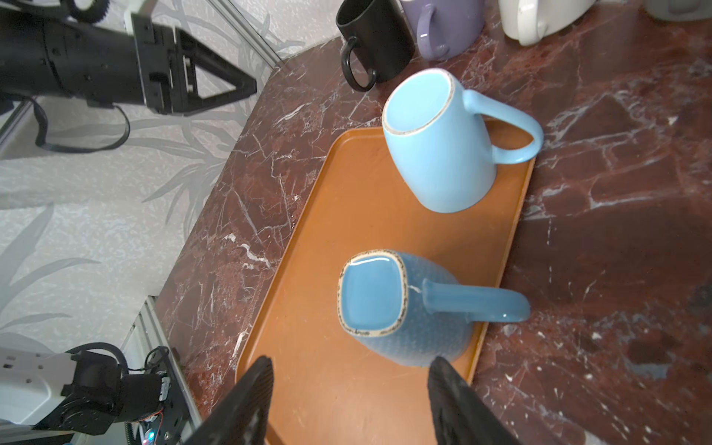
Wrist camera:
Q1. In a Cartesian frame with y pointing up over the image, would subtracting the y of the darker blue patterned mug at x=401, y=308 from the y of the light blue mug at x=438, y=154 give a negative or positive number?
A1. Positive.

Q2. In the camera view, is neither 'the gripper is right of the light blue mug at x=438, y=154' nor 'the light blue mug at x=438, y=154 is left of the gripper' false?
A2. No.

